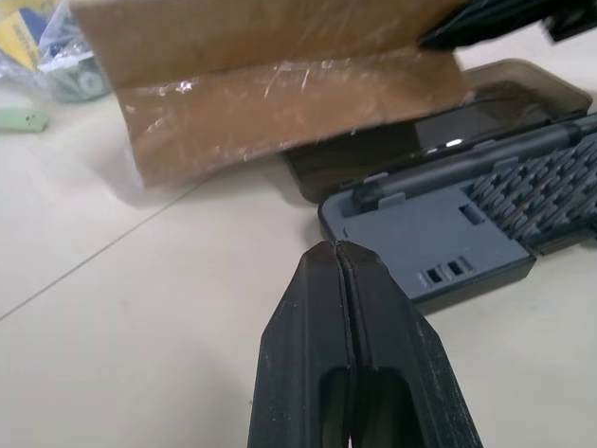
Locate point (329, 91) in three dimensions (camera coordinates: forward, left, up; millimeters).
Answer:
(228, -19, 81)

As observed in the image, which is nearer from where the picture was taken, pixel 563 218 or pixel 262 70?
pixel 563 218

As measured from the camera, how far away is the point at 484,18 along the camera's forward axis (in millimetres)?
211

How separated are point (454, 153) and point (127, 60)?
0.197m

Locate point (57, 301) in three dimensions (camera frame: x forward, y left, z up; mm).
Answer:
(201, 131, -42)

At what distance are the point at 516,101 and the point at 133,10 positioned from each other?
24.5 cm

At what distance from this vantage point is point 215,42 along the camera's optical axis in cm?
20.8

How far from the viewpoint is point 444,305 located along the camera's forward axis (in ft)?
0.550

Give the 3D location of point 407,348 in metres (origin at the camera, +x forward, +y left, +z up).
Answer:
(0.061, -0.018, -0.020)

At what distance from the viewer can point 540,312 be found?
0.531ft

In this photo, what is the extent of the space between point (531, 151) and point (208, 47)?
19.3cm

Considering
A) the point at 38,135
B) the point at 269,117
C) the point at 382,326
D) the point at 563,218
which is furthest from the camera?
the point at 38,135

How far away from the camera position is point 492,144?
0.708 feet

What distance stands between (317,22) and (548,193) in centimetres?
15.2

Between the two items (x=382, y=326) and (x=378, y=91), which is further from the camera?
(x=378, y=91)

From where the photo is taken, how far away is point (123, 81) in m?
0.221

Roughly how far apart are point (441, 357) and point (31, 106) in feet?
1.524

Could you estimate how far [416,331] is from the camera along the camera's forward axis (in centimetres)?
6.5

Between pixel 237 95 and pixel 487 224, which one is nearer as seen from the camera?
pixel 487 224

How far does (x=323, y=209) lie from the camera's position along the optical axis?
8.13 inches

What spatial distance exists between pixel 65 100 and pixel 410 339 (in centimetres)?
43.2

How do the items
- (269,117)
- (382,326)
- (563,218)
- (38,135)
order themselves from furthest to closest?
(38,135) > (269,117) > (563,218) > (382,326)

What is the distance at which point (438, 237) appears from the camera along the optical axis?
183 mm
